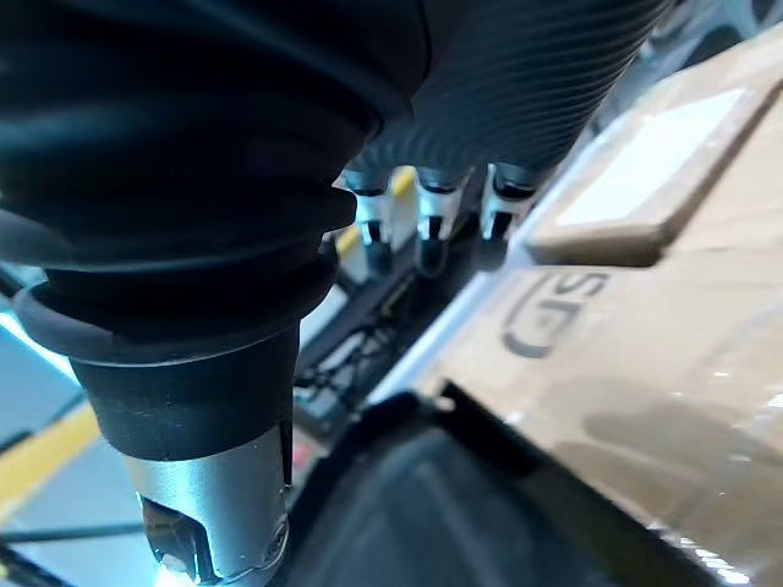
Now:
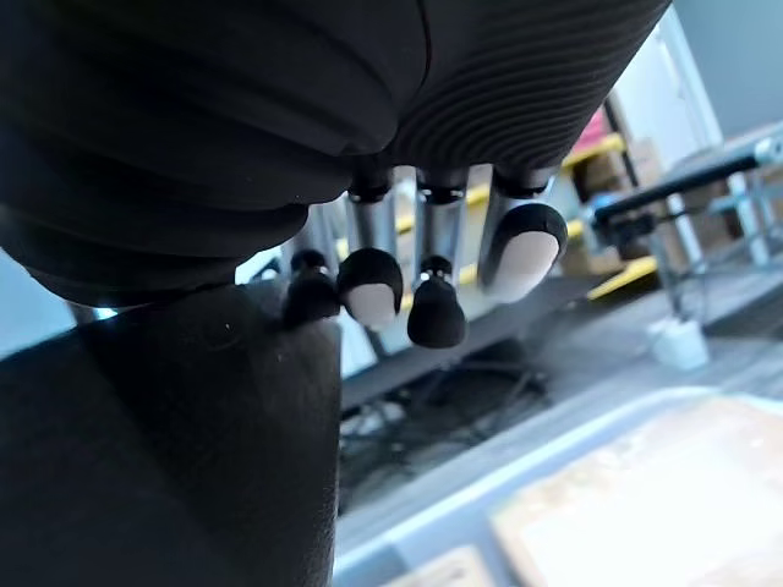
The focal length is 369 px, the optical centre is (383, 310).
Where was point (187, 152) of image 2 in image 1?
on the gripper
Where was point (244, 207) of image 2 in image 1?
on the gripper
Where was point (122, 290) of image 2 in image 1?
on the gripper
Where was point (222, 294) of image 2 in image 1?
on the gripper
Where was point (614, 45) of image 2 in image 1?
on the gripper
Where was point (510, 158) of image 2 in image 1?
on the gripper
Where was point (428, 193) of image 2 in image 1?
on the gripper
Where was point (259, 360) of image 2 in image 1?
on the gripper
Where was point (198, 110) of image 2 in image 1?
on the gripper
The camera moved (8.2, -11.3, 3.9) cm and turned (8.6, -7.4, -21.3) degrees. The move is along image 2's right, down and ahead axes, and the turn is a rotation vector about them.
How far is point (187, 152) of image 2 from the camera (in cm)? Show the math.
Same point in image 1: it moves with the camera, so can't triangulate
Estimated depth: about 4.6 cm
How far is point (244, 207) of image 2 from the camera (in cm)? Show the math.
Same point in image 1: it moves with the camera, so can't triangulate
Estimated depth: about 6.1 cm
